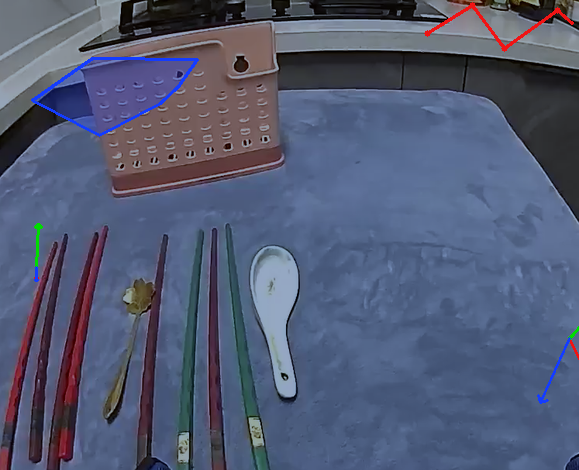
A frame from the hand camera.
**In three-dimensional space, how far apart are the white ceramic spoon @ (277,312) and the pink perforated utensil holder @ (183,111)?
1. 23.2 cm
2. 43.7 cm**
1. 23.2 cm

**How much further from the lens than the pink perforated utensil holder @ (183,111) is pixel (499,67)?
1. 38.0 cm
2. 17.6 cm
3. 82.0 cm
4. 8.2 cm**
1. 38.0 cm

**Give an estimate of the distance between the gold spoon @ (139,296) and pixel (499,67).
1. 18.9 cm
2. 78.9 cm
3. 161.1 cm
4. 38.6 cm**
2. 78.9 cm

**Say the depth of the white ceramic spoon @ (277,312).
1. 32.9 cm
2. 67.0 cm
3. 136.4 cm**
1. 32.9 cm

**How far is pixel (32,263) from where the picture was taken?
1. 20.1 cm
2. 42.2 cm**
2. 42.2 cm

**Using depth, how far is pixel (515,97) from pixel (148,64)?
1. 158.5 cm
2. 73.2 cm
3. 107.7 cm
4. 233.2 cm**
2. 73.2 cm

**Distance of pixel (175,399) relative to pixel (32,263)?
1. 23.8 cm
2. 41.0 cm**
1. 23.8 cm

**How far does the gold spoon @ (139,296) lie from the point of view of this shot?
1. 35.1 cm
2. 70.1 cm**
1. 35.1 cm

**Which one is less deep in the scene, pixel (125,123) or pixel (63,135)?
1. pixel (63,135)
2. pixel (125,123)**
2. pixel (125,123)

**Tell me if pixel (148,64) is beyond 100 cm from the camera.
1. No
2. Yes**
1. No

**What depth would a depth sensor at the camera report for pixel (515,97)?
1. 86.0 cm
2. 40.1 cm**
1. 86.0 cm

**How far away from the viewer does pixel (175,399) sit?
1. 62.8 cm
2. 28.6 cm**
2. 28.6 cm

